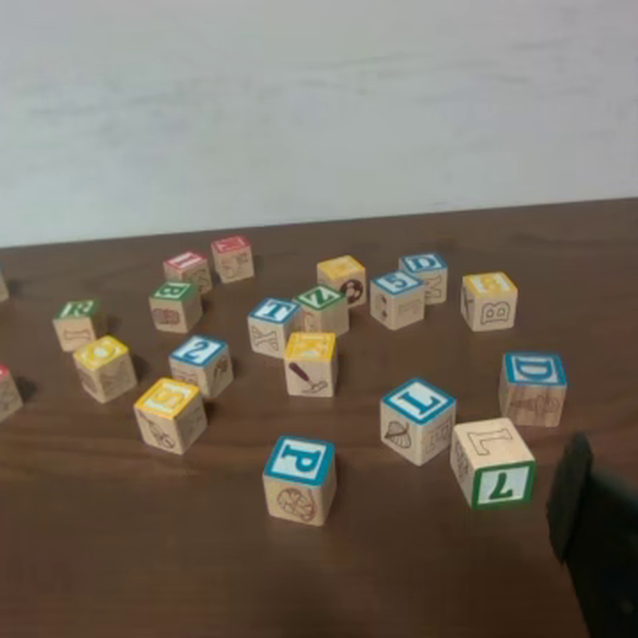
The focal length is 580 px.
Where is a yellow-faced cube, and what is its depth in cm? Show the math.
Position in the image: (167, 408)
Edge pixels: (145, 441), (198, 389)
Apparent span = sqrt((198 - 145)**2 + (441 - 389)**2) = 74 px
Actual span ~ 4.7 cm
Depth = focal length * actual span / apparent span = 580 * 4.7 / 74 = 36.8 cm
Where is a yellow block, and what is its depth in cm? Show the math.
Position in the image: (309, 344)
Edge pixels: (287, 347), (334, 347)
Apparent span = 334 - 287 = 47 px
Actual span ~ 2.9 cm
Depth = focal length * actual span / apparent span = 580 * 2.9 / 47 = 35.8 cm
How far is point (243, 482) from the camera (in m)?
0.321
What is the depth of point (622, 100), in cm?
53.6
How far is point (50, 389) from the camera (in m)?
0.417
